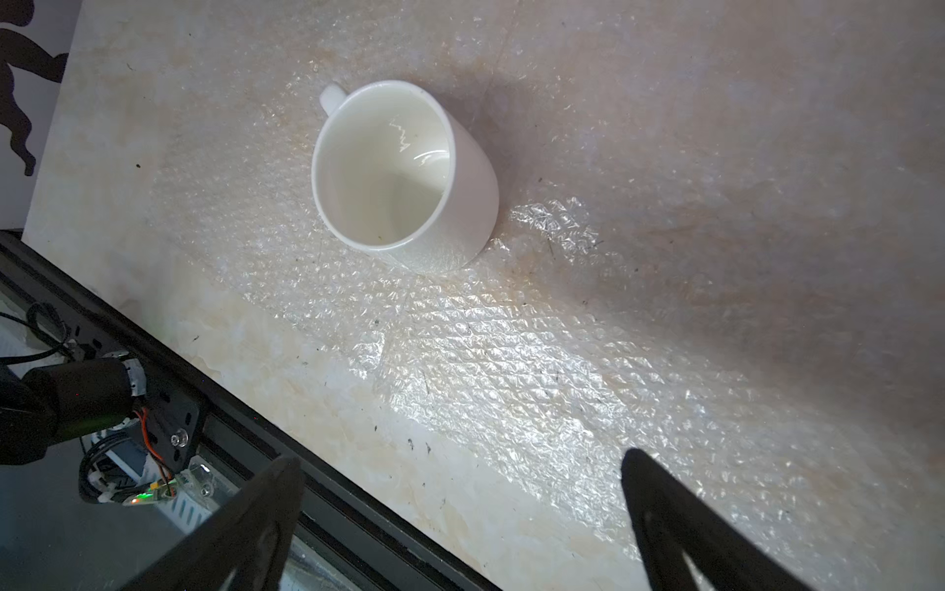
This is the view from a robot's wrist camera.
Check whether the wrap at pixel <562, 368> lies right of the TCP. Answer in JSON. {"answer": true}
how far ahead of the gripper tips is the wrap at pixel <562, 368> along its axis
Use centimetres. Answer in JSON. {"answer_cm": 11.4}
